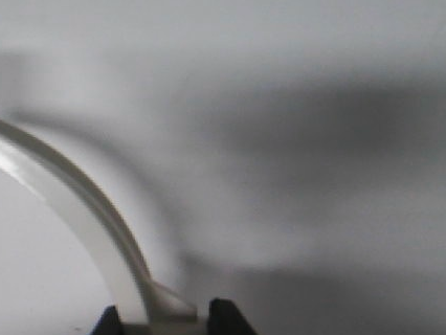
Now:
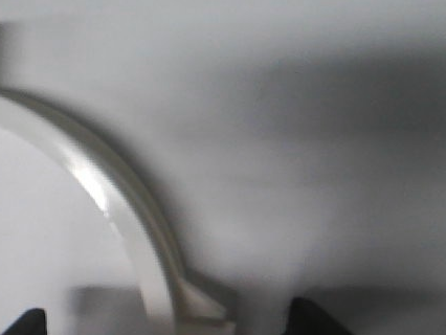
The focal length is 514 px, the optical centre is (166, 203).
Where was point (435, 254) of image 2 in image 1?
[304, 238]
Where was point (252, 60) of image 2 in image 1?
[171, 78]
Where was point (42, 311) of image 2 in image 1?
on the gripper
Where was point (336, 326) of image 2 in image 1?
on the gripper
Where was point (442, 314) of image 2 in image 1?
[309, 286]
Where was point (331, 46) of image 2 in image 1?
[231, 71]
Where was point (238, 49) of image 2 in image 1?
[159, 69]
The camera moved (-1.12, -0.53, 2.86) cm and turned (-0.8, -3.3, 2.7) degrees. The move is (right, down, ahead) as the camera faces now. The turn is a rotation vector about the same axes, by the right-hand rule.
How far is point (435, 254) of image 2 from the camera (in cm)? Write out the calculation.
Match in image 1: (304, 238)
Lens distortion: small
Corrected for the turn = (304, 238) rotated by (0.8, 3.3, -2.7) degrees = (338, 224)
Disparity in x = 338 - 435 = -97 px
Pixels from centre = 338 - 166 = 172 px
Depth = (focal length * move right - pixels from centre * move ahead) / disparity = (514 * (-1.12) - 172 * 2.86) / (-97) = (-575.68 - 491.92) / (-97) = -1067.6 / (-97) = 11.0 cm
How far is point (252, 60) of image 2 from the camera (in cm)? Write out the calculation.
Match in image 1: (171, 78)
Lens distortion: small
Corrected for the turn = (171, 78) rotated by (0.8, 3.3, -2.7) degrees = (195, 69)
Disparity in x = 195 - 252 = -57 px
Pixels from centre = 195 - 166 = 29 px
Depth = (focal length * move right - pixels from centre * move ahead) / disparity = (514 * (-1.12) - 29 * 2.86) / (-57) = (-575.68 - 82.94) / (-57) = -658.62 / (-57) = 11.6 cm
